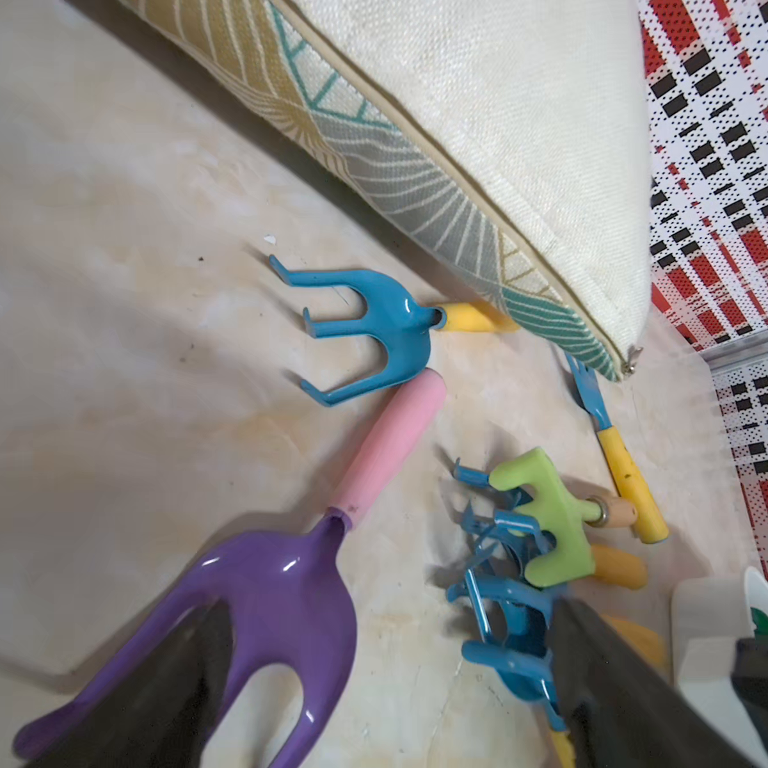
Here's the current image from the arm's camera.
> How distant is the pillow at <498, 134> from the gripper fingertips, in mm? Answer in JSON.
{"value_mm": 171}
